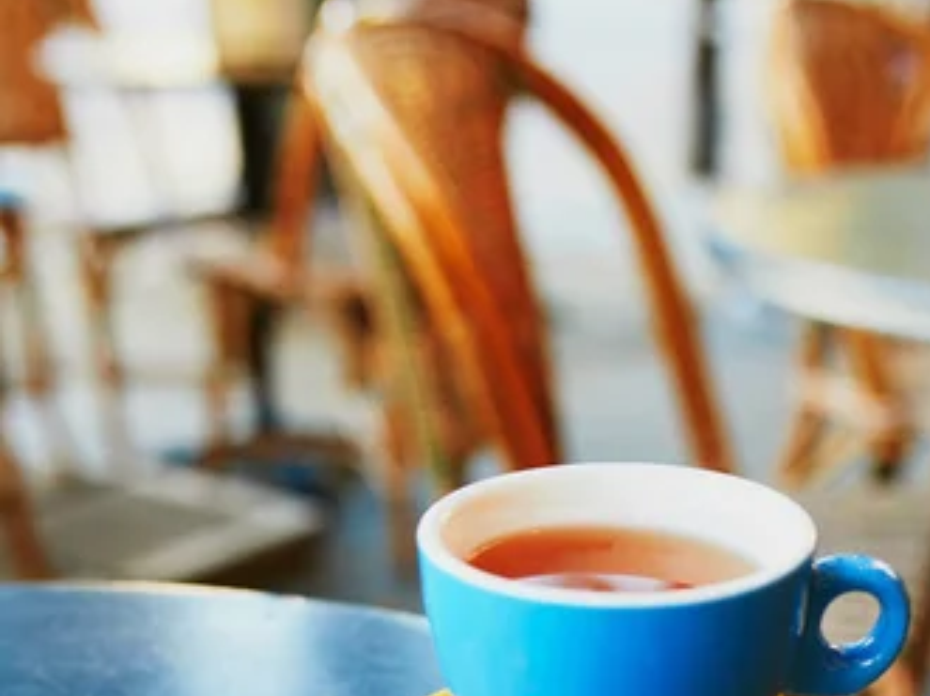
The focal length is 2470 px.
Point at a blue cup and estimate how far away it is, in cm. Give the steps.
Location: (643, 652)
Edge pixels: (441, 652), (908, 618)
Size in pixels = sqrt((908 - 441)^2 + (652 - 618)^2) = 468 px
Physical size ≈ 11.5 cm
Distance from the camera = focal length * physical size / size in pixels = 2470 * 11.5 / 468 = 60.7 cm
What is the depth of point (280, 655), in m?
0.745
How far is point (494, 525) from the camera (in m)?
0.644
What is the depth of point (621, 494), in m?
0.661
